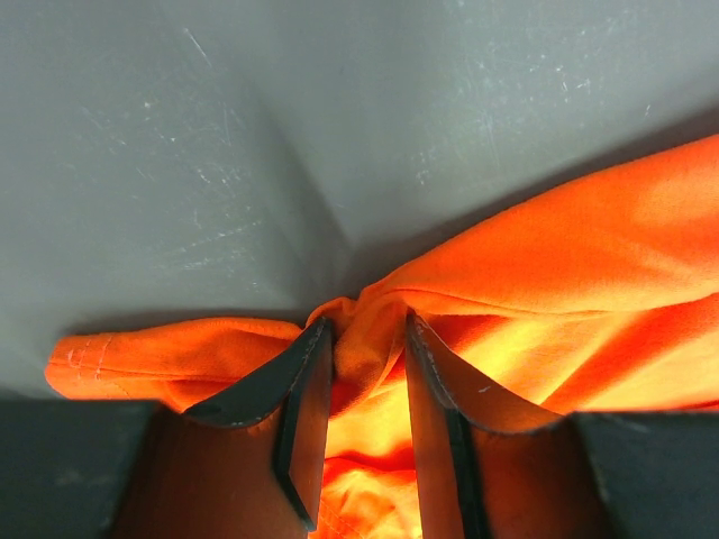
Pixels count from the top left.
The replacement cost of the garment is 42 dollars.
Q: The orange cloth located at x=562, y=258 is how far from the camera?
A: ~123 mm
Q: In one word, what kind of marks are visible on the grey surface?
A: Scratches
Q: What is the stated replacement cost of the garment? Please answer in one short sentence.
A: The stated replacement cost is 42 dollars.
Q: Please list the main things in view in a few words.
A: Orange cloth, gripper fingers, grey surface
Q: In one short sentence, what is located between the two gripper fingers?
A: A bunched fold of orange fabric is between the two gripper fingers.
